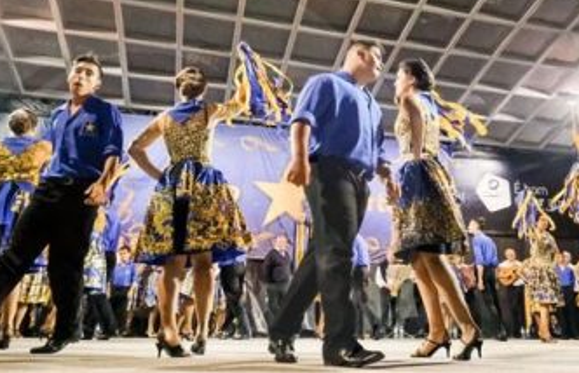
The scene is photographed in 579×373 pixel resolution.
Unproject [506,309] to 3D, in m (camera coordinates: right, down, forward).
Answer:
(5.03, 2.80, 11.84)

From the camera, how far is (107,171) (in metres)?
3.50

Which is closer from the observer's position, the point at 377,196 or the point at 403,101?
the point at 403,101

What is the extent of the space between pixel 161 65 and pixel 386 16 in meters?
5.55

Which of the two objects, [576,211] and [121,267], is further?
[121,267]

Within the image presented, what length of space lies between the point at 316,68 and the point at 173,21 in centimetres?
344

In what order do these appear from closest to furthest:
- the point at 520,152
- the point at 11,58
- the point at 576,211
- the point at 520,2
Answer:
the point at 576,211 < the point at 520,2 < the point at 11,58 < the point at 520,152

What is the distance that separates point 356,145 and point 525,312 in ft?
36.9

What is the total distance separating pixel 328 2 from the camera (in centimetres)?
1008

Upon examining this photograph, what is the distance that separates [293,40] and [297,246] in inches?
176

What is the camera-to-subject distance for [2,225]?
4.29 m

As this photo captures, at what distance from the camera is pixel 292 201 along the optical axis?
12.2 metres

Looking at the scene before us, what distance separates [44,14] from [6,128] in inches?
149

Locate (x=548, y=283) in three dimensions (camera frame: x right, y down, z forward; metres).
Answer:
(4.69, 1.73, 9.16)

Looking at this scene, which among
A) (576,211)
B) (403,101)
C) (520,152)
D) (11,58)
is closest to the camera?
(403,101)

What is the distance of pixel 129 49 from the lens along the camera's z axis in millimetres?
11596

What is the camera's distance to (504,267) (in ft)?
39.8

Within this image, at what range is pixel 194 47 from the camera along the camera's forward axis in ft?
37.8

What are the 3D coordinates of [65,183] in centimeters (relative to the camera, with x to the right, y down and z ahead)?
(-145, -3, 343)

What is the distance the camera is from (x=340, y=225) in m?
2.72

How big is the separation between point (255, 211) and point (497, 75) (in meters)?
6.86

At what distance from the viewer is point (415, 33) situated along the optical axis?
10893mm
